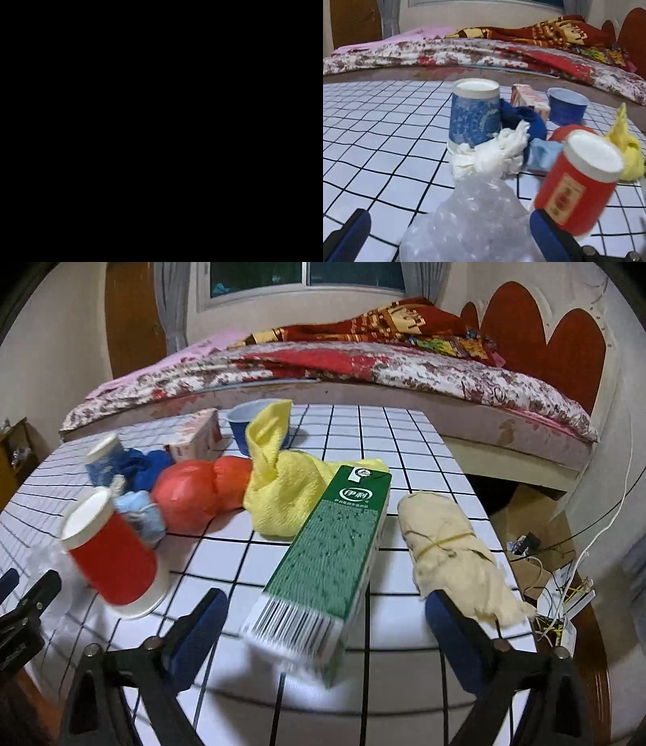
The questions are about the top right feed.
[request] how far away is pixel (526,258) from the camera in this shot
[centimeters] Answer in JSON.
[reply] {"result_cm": 12.4}
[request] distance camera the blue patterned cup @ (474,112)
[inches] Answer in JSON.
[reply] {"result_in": 8.3}
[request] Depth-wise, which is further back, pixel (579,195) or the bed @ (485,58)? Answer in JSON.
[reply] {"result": "bed @ (485,58)"}
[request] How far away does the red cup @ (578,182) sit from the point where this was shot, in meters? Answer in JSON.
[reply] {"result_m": 0.114}
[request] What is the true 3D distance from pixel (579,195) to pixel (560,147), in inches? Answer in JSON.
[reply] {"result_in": 2.7}
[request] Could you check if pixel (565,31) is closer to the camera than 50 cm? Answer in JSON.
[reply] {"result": false}
